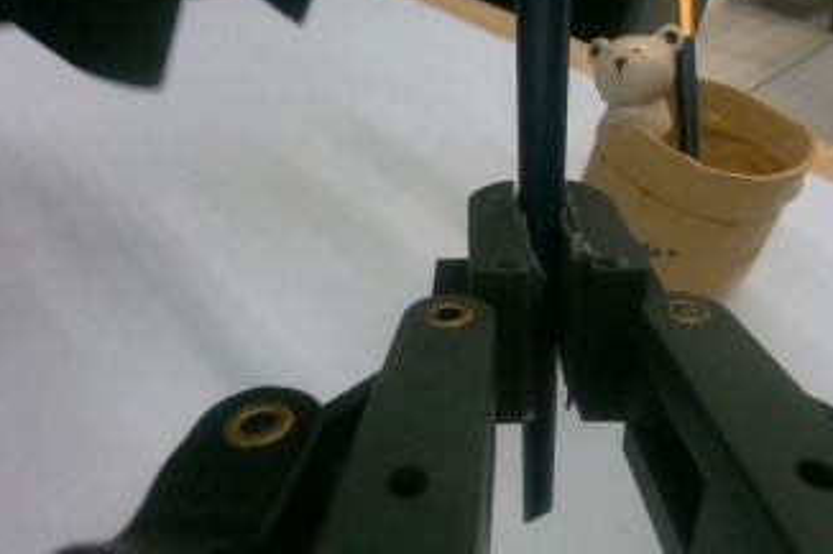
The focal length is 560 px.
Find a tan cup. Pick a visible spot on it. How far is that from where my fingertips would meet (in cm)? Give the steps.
Where the fingertips would meet: pixel (539, 279), depth ≈ 11.2 cm
Tan cup: pixel (701, 205), depth ≈ 18.9 cm
Forward = object depth - fingertip depth = 18.9 - 11.2 = 7.7 cm
Right of the fingertips ≈ 6.1 cm
Down from the fingertips ≈ -2.1 cm
Distance = sqrt(forward^2 + right^2 + down^2) = sqrt(7.7^2 + 6.1^2 + (-2.1)^2) = 10.0 cm
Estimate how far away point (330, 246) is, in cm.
24.8
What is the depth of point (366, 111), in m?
0.342
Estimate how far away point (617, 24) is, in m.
1.465
